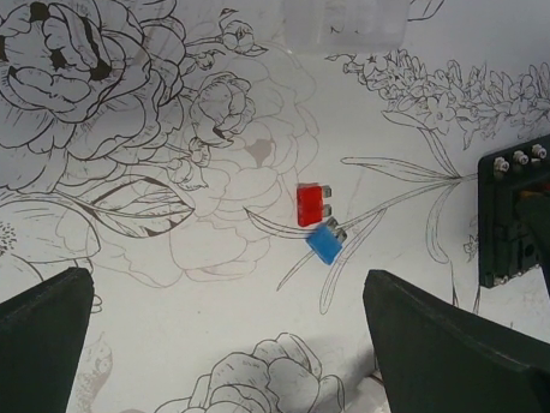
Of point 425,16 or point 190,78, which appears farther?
point 425,16

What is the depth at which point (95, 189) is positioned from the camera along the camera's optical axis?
188 millimetres

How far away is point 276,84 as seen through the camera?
0.703 feet

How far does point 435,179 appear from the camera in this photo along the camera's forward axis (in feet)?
0.89

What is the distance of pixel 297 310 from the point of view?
249 millimetres

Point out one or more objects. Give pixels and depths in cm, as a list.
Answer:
- blue fuse (327,246): 24.5 cm
- red fuse (309,201): 23.3 cm

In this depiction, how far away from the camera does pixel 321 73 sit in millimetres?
223

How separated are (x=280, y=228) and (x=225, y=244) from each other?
0.03 metres

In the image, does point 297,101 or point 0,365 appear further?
point 297,101

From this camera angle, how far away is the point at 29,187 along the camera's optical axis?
0.578ft

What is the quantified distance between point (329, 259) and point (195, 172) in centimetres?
8.6

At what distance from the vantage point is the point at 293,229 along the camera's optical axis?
0.24 m

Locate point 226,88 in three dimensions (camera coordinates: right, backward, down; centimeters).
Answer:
(-2.1, -20.4, -5.1)

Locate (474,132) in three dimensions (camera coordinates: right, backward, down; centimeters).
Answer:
(11.2, -27.6, -4.1)

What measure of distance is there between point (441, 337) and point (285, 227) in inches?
5.48

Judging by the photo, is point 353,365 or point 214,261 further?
point 353,365

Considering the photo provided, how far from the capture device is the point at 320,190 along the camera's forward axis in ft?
0.77

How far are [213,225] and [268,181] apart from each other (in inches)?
1.31
